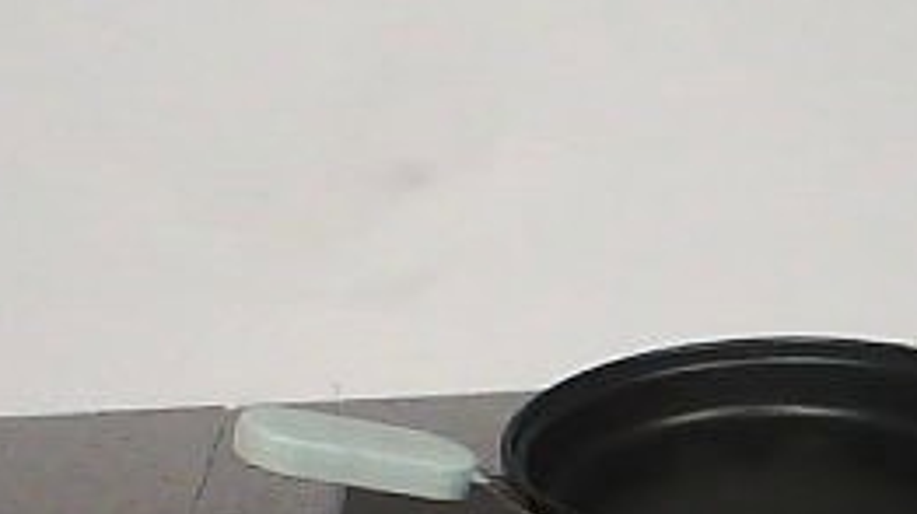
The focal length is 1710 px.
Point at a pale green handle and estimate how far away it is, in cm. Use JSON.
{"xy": [362, 452], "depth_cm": 44.2}
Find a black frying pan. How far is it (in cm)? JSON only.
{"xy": [726, 477], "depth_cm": 54.5}
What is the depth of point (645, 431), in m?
0.563
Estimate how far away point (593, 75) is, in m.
0.728
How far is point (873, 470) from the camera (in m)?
0.542
